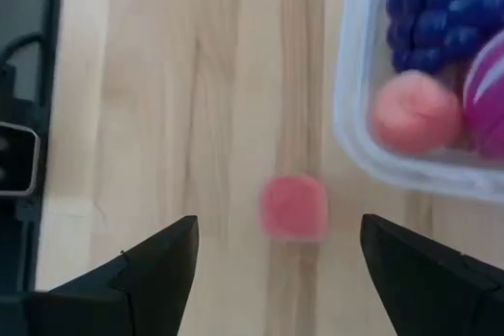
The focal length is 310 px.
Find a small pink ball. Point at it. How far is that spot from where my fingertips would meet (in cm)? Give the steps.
Where the fingertips would meet: at (278, 227), depth ≈ 10.9 cm
Small pink ball: at (416, 111), depth ≈ 10.8 cm
Forward = object depth - fingertip depth = 10.8 - 10.9 = -0.1 cm
Right of the fingertips ≈ 4.8 cm
Down from the fingertips ≈ -4.0 cm
Straight-line distance = sqrt(forward^2 + right^2 + down^2) = sqrt((-0.1)^2 + 4.8^2 + (-4.0)^2) = 6.2 cm
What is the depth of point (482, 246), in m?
0.124
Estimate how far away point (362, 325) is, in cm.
13.7
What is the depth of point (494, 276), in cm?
6.2
